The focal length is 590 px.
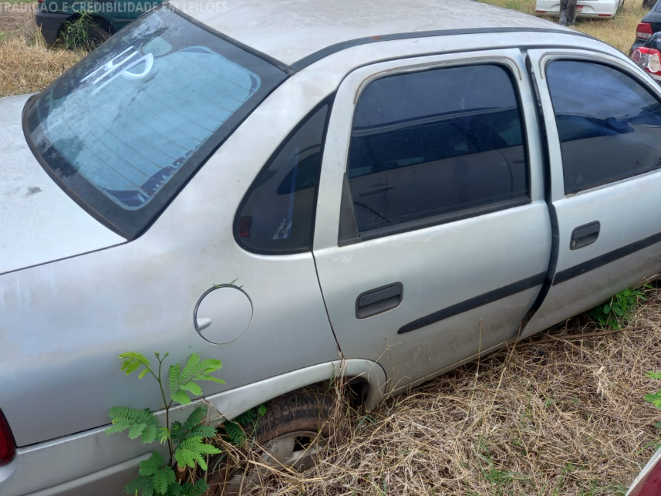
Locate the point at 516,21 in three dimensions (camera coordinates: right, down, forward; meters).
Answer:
(0.80, -0.97, 2.52)

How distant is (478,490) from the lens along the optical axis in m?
2.14

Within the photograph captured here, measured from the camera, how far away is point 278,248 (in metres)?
1.78

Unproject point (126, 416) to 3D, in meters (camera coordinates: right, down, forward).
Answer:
(-0.54, 0.44, 1.58)

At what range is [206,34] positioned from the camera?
2184mm

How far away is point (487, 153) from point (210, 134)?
1056 millimetres

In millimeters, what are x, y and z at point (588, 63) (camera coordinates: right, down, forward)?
(1110, -792, 2521)

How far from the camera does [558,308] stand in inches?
105

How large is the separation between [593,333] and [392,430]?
53.6 inches

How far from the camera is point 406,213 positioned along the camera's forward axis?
80.4 inches

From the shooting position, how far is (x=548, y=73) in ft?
7.81

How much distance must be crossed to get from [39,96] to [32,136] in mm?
471

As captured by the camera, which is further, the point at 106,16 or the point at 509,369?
the point at 106,16

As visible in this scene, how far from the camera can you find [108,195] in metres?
1.80

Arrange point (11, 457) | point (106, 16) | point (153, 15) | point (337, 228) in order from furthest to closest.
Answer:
point (106, 16)
point (153, 15)
point (337, 228)
point (11, 457)

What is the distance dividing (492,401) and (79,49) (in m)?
5.77

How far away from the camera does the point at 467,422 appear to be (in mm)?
2452

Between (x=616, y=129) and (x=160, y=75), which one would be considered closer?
(x=160, y=75)

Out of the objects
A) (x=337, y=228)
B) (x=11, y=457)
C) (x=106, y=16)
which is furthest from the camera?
(x=106, y=16)

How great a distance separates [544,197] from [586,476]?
1.09m

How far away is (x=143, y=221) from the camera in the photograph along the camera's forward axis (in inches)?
66.1

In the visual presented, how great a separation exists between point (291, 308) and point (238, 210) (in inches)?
13.3

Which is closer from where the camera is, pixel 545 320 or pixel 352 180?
pixel 352 180
